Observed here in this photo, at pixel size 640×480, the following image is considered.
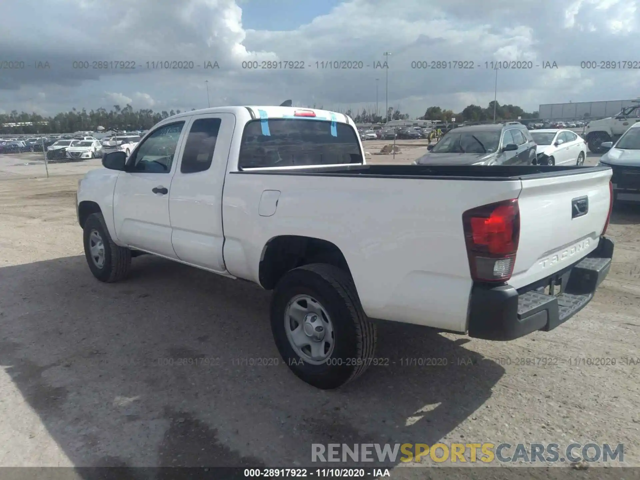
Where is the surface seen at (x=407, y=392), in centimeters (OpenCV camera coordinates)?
(62, 109, 356)

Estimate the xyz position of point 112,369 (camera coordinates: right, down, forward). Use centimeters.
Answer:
(-166, 104, 397)

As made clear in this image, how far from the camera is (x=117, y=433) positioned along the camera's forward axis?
3146 mm

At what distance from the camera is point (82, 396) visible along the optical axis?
3.59m

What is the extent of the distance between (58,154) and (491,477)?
3700 centimetres

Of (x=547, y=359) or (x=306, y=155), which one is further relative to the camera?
(x=306, y=155)

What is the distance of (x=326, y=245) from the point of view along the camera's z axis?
3.48 m

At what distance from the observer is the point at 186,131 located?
468cm

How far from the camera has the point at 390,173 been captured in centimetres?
515

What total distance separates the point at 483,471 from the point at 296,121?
331 cm

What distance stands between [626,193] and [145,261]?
8.42 m

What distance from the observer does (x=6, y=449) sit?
301 centimetres

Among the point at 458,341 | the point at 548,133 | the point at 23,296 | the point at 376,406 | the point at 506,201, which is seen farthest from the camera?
the point at 548,133

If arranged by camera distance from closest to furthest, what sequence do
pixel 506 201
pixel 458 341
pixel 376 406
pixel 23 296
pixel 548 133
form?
pixel 506 201
pixel 376 406
pixel 458 341
pixel 23 296
pixel 548 133

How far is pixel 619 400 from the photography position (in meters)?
3.36

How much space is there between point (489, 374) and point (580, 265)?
104 centimetres

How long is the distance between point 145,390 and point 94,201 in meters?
3.10

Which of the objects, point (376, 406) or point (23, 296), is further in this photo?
point (23, 296)

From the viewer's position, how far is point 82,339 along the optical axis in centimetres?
455

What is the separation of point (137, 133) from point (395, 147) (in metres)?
23.7

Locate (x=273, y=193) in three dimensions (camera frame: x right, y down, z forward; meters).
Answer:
(-0.34, -0.35, 3.66)

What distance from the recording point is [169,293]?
577 cm

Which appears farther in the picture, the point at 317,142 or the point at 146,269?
the point at 146,269
